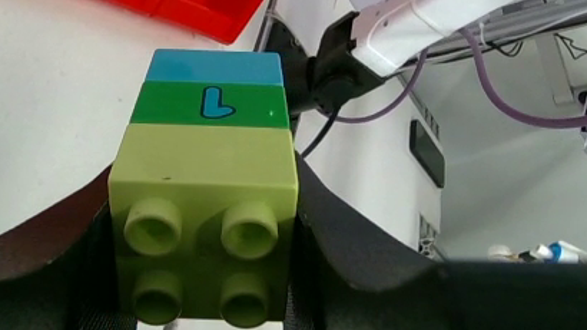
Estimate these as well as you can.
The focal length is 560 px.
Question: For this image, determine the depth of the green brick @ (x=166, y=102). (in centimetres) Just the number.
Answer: 11.3

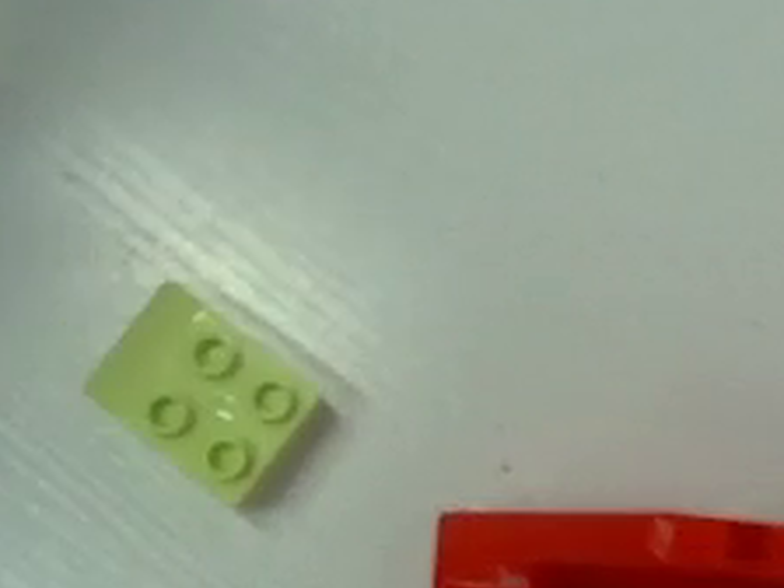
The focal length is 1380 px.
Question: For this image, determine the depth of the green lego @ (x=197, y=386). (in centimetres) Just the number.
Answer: 30.0

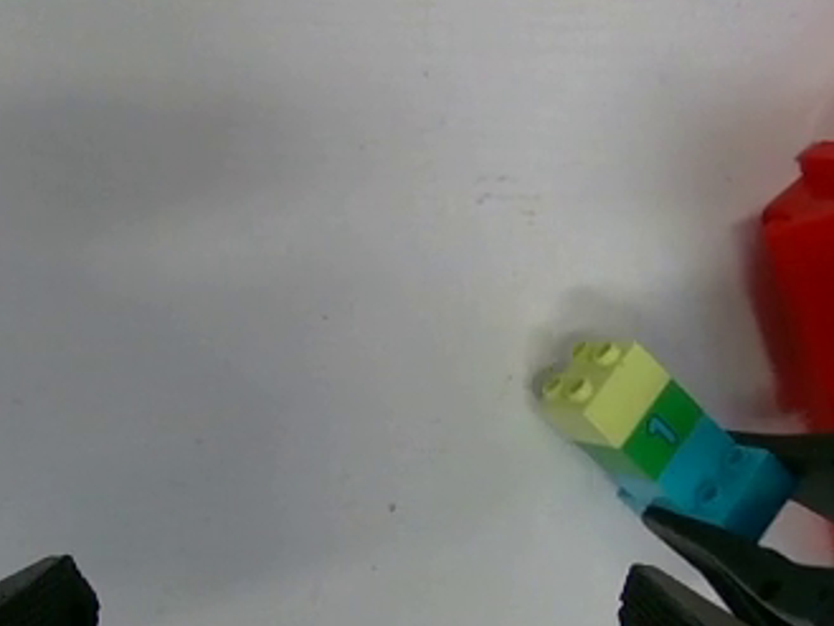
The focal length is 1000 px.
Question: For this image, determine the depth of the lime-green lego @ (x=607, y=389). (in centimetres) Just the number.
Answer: 33.3

